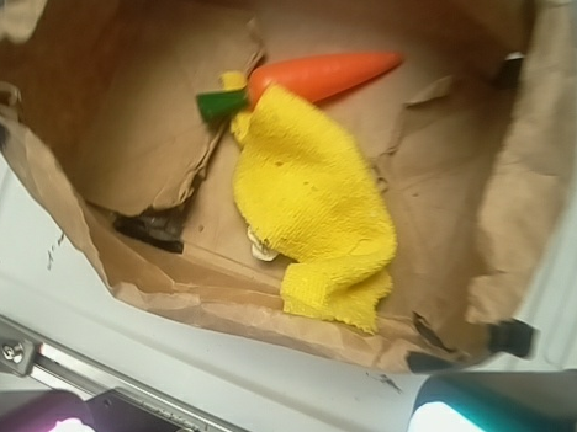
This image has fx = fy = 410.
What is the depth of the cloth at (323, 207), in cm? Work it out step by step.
Actual size ≈ 7.0 cm
Opposite edges: (256, 238), (376, 184)
Size in pixels = √((376 − 256)² + (238 − 184)²) = 132 px
Depth = focal length × actual size / size in pixels = 410 × 7.0 / 132 = 21.7 cm
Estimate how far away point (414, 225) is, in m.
0.24
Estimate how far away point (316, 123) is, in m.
0.20
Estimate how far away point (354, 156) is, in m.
0.21
